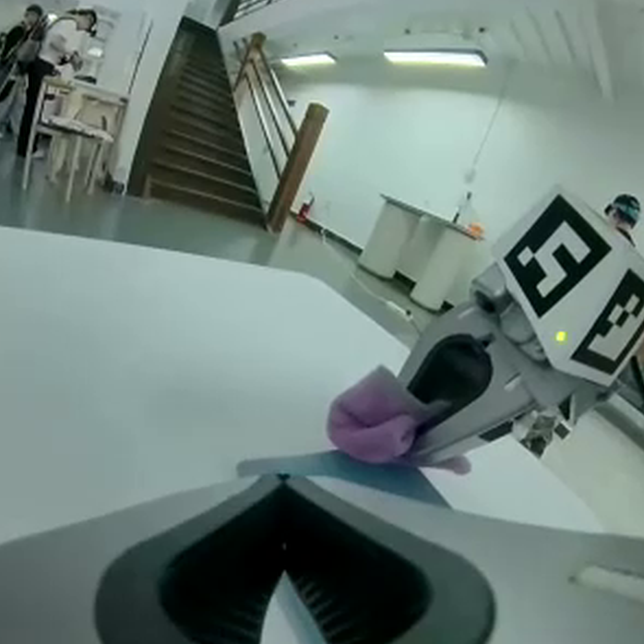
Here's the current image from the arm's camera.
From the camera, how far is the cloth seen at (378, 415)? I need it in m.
0.215

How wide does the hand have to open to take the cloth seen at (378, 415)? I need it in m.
0.060

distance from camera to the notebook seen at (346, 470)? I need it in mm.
218

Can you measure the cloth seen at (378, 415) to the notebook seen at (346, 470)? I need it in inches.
1.8

